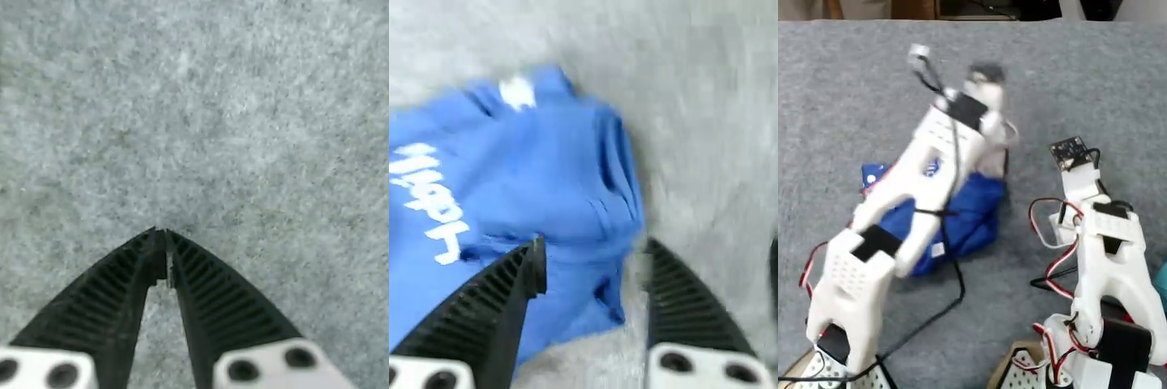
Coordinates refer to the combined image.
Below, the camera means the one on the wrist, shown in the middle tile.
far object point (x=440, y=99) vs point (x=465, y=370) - point (x=440, y=99)
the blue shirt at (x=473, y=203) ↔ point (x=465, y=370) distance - 5 in
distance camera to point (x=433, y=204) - 7 in
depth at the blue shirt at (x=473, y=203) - 7 in
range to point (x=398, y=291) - 8 in
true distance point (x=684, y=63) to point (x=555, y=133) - 3 in
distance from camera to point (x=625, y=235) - 8 in
